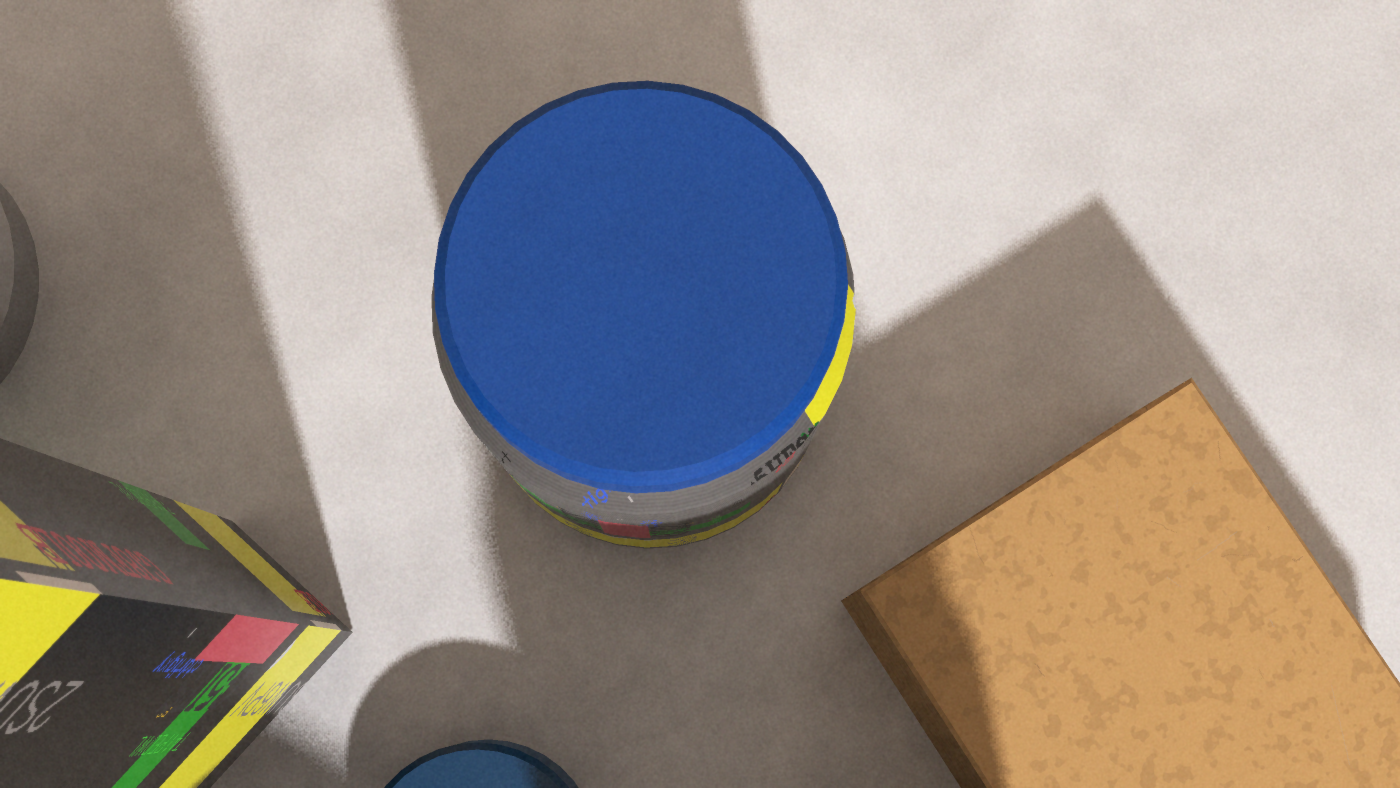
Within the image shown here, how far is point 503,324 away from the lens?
0.288 m

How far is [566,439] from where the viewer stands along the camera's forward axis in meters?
0.285

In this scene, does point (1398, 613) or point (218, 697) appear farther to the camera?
point (1398, 613)

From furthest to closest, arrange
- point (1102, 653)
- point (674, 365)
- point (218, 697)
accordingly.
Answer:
point (1102, 653) > point (218, 697) > point (674, 365)

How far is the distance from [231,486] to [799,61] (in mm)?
152

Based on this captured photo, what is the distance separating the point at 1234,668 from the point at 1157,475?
0.038 m

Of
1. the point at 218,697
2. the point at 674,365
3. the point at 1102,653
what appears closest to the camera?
the point at 674,365

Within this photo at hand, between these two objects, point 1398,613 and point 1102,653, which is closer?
point 1102,653

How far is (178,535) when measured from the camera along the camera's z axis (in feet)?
1.008

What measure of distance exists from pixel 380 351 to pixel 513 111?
0.195 feet

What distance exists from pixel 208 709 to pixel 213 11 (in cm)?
16.4

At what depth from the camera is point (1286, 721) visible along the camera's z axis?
337 millimetres

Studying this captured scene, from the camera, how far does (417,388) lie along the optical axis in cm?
39.1

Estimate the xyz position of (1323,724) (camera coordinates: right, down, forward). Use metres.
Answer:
(0.114, 0.060, 0.337)

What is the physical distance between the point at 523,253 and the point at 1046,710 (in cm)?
13.0

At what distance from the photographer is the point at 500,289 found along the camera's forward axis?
289mm

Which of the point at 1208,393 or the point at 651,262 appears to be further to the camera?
the point at 1208,393

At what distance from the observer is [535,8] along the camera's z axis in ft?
1.325

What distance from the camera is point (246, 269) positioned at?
39.4cm

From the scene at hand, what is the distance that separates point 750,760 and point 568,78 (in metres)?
0.151

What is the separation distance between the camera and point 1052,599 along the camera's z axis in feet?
1.117

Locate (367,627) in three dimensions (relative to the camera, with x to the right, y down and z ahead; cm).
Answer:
(-6.9, 4.8, 38.3)

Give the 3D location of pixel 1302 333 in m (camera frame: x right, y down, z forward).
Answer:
(0.128, -0.013, 0.394)
